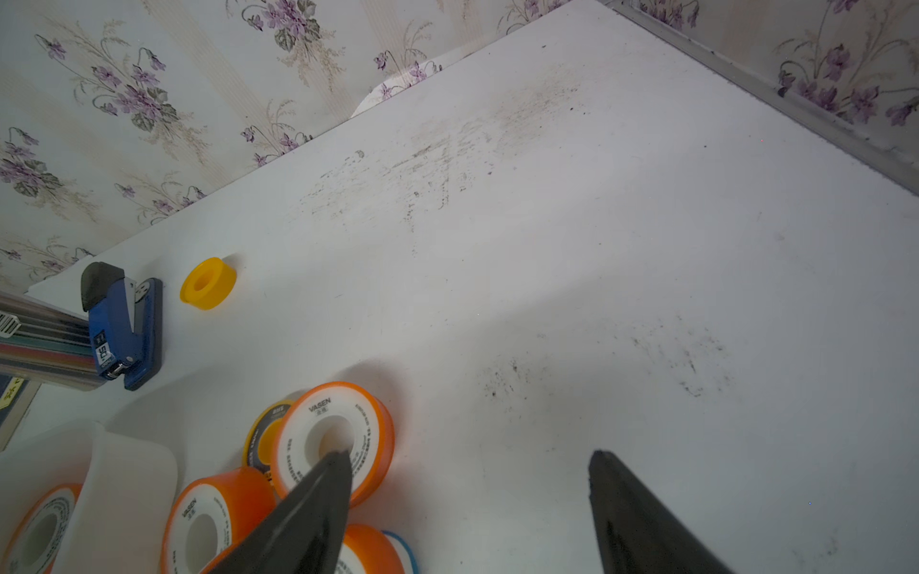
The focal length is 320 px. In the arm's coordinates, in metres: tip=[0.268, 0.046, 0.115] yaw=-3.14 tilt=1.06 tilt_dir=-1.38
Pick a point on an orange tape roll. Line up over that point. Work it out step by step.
Orange tape roll: pixel (336, 419)
Where the gripper would land: (525, 487)
Error right in the image ≈ -0.118 m
Error up in the image ≈ 0.035 m
Image right, in the arm's axes = (cos(yaw), sin(yaw)) = (cos(-3.14), sin(-3.14)) = (-1.000, -0.002)
Image up, in the arm's axes = (-sin(yaw), cos(yaw)) = (0.002, -1.000)
Move = error right * image right + error up * image up = -0.118 * (-1.000, -0.002) + 0.035 * (0.002, -1.000) = (0.118, -0.035) m
Target = tip + move = (0.268, 0.046) + (0.118, -0.035) = (0.386, 0.011) m
Length of the move = sqrt(0.118^2 + (-0.035)^2) = 0.123 m
Already lined up (within 0.02 m)? 0.123 >= 0.02, so no
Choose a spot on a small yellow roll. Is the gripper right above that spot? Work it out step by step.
Small yellow roll: pixel (208, 283)
Where the gripper would land: (525, 487)
Error right in the image ≈ -0.329 m
Error up in the image ≈ 0.180 m
Image right, in the arm's axes = (cos(yaw), sin(yaw)) = (cos(-3.14), sin(-3.14)) = (-1.000, -0.002)
Image up, in the arm's axes = (-sin(yaw), cos(yaw)) = (0.002, -1.000)
Move = error right * image right + error up * image up = -0.329 * (-1.000, -0.002) + 0.180 * (0.002, -1.000) = (0.329, -0.179) m
Target = tip + move = (0.268, 0.046) + (0.329, -0.179) = (0.597, -0.133) m
Length of the move = sqrt(0.329^2 + (-0.179)^2) = 0.375 m
Lined up (within 0.02 m)? 0.375 >= 0.02, so no
